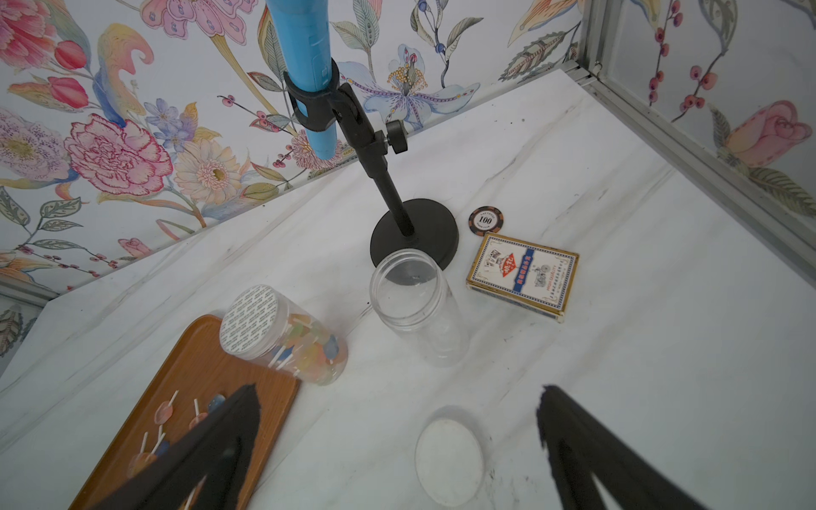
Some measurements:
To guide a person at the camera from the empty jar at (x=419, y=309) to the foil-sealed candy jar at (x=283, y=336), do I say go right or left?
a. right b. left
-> b.
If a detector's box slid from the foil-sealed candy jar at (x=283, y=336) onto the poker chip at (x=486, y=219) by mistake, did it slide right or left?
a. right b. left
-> a.
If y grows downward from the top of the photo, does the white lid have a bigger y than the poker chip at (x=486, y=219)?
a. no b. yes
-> b.
